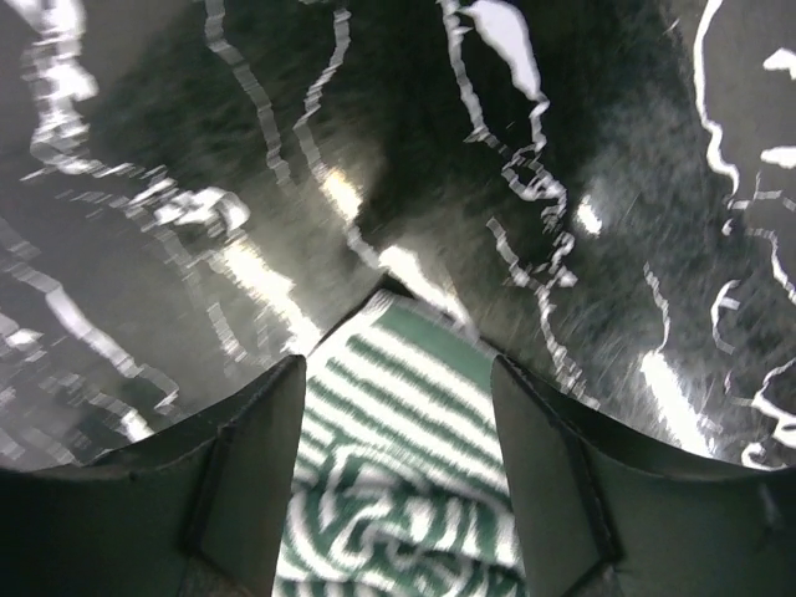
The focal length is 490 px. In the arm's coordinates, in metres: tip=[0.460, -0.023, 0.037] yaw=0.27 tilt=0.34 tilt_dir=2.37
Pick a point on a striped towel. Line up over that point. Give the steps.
Striped towel: at (399, 510)
Where the gripper would land: (411, 317)
Gap right in the image ≈ -0.004 m
Gap up in the image ≈ -0.097 m
Image right, in the arm's axes = (cos(yaw), sin(yaw)) = (cos(0.27), sin(0.27)) = (0.964, 0.267)
Image up, in the arm's axes = (-sin(yaw), cos(yaw)) = (-0.267, 0.964)
Move = gap right * image right + gap up * image up = -0.004 * (0.964, 0.267) + (-0.097) * (-0.267, 0.964) = (0.022, -0.095) m
Target = tip + move = (0.460, -0.023) + (0.022, -0.095) = (0.482, -0.118) m
Distance to move = sqrt(0.022^2 + (-0.095)^2) = 0.098 m
Lined up before the move (within 0.02 m)? 0.098 >= 0.02, so no
